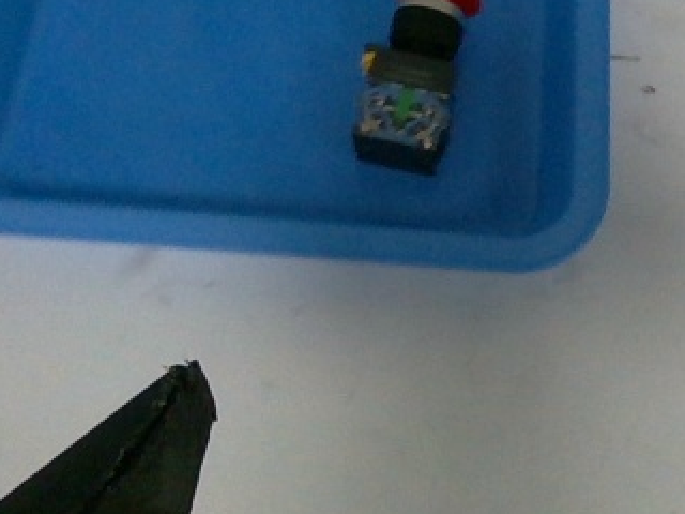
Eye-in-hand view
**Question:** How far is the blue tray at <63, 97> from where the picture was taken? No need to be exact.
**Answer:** I'd say 37 centimetres.

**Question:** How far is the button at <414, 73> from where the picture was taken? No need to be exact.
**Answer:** I'd say 32 centimetres.

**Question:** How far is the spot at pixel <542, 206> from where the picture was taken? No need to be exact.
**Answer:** I'd say 33 centimetres.

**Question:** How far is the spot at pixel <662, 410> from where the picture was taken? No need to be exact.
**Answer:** I'd say 31 centimetres.

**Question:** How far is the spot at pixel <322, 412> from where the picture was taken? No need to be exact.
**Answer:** I'd say 32 centimetres.

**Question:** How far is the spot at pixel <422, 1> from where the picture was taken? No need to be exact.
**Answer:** I'd say 33 centimetres.

